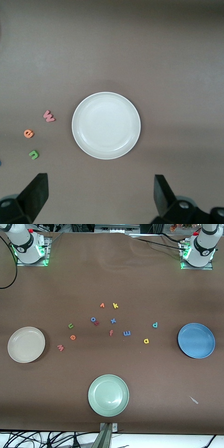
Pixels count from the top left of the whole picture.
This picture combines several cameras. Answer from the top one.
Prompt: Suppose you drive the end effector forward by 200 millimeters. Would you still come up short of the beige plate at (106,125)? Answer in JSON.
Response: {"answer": true}

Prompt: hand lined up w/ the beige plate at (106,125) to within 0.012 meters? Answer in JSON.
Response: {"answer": false}

